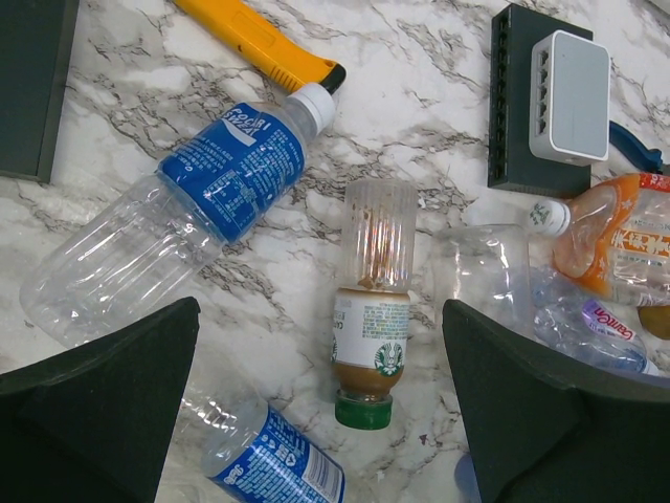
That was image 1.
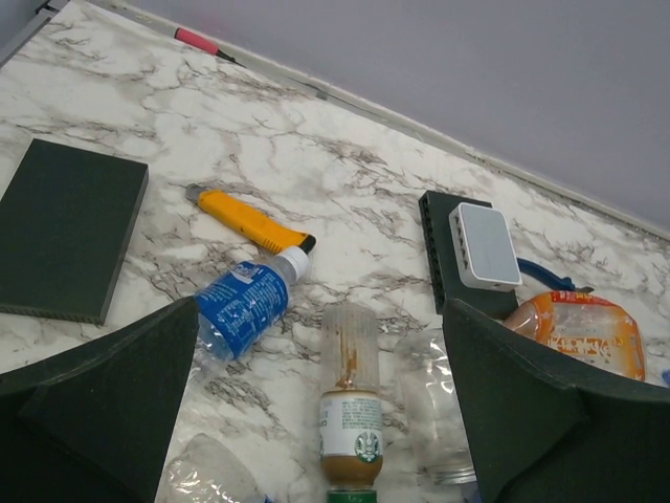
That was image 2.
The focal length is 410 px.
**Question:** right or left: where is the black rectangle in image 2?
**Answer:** left

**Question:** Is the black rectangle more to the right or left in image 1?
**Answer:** right

